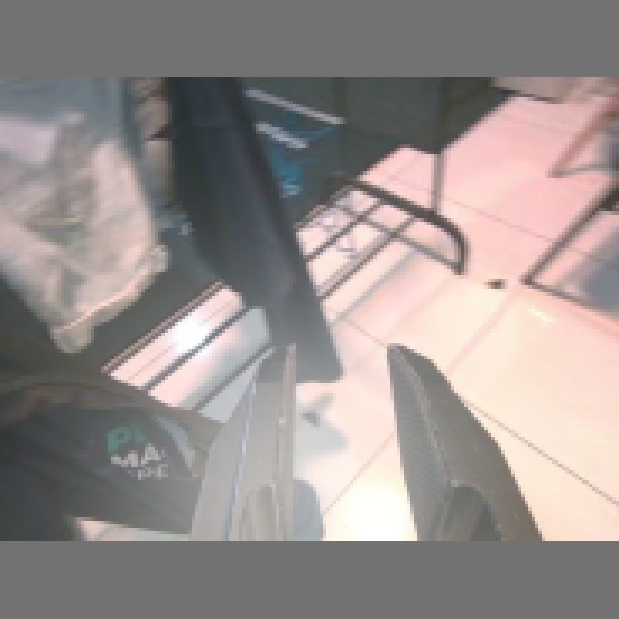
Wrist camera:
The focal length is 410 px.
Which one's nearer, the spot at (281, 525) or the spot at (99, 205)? spot at (281, 525)
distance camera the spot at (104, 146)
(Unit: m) 0.346
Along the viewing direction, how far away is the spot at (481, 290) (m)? 1.049
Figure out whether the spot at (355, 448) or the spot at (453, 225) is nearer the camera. spot at (355, 448)
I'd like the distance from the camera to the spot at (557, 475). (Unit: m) 0.758
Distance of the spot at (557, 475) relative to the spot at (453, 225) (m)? 0.590
